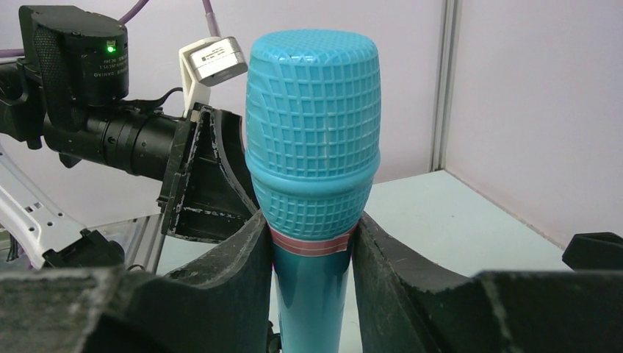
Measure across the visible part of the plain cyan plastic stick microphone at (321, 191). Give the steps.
Real span ≈ 3.7 cm
Endpoints: (255, 190), (369, 192)
Span in pixels = √((369 - 255)² + (192 - 190)²) = 114 px
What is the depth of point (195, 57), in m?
0.249
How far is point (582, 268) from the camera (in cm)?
22.1
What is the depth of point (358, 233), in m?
0.118
